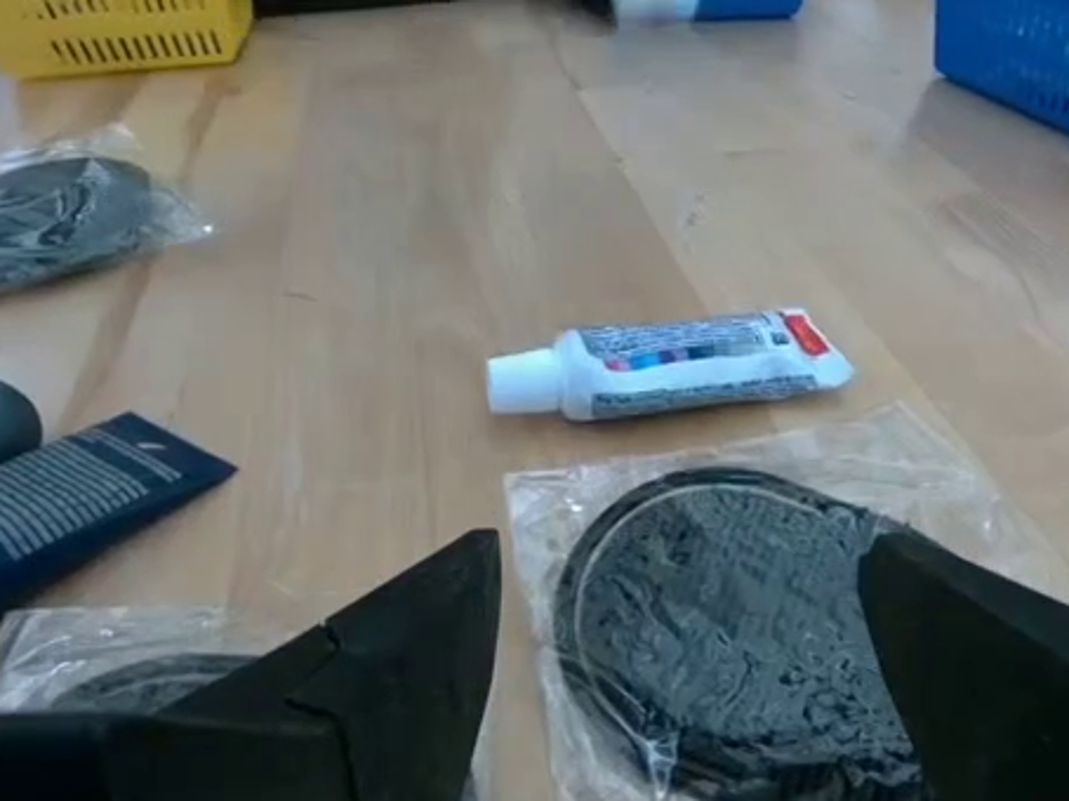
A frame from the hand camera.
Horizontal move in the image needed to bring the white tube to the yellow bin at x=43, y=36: left.
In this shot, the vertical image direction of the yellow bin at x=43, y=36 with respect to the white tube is up.
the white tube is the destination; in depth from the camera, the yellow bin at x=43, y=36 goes closer
